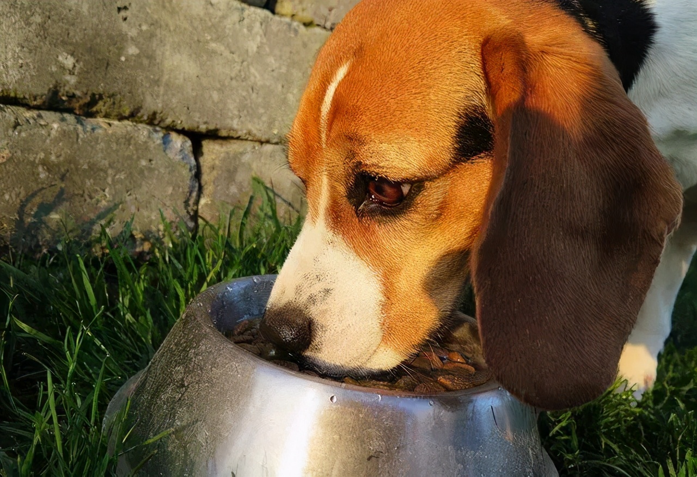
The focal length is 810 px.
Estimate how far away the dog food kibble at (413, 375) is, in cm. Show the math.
Opposite edges: (228, 337), (478, 332)
Actual span ≈ 12.3 cm
Apparent span = √((478 − 228)² + (337 − 332)²) = 250 px
Depth = focal length × actual span ÷ apparent span = 810 × 12.3 ÷ 250 = 39.9 cm
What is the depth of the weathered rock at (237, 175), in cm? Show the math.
Opposite edges: (199, 183), (301, 183)
Actual span ≈ 8.6 cm
Apparent span = 301 − 199 = 102 px
Depth = focal length × actual span ÷ apparent span = 810 × 8.6 ÷ 102 = 68.3 cm
